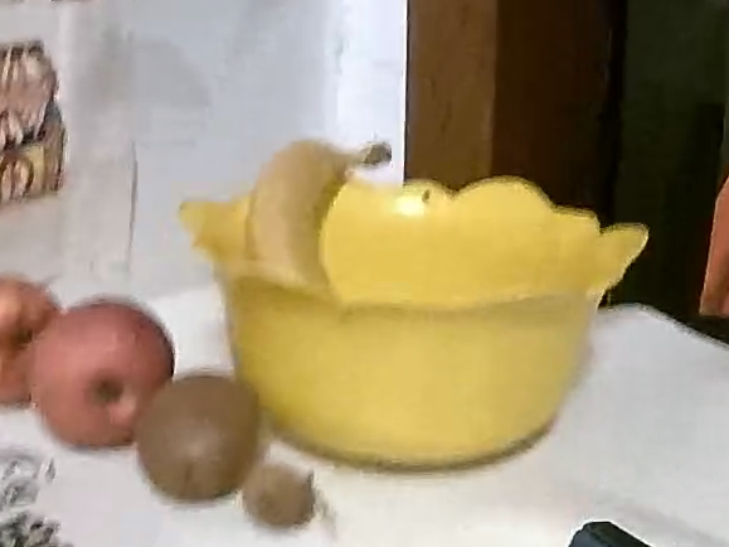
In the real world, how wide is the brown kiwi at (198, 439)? Around 0.054 metres, I'd say.
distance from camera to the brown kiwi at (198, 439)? Looks like 0.393 metres.
